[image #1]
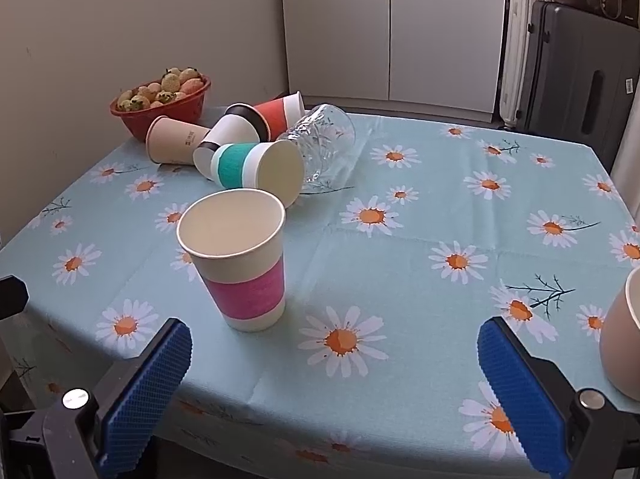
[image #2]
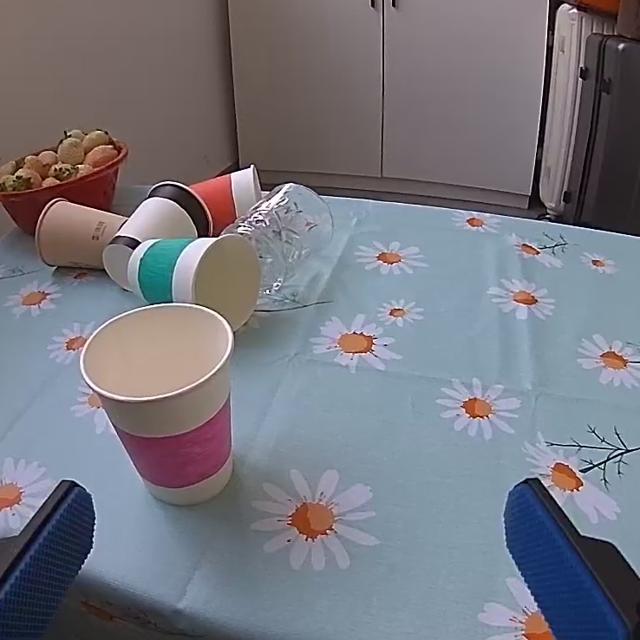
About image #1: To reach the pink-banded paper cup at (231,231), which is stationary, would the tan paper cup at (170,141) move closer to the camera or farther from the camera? closer
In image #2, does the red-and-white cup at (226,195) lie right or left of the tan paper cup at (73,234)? right
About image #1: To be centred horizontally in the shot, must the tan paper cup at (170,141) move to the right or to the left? right
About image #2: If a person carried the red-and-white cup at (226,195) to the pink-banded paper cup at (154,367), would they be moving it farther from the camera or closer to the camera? closer
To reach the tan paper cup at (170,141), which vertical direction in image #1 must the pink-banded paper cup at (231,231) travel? up
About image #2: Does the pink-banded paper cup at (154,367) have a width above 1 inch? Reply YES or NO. YES
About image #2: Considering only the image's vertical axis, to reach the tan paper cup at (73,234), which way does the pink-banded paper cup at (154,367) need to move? up
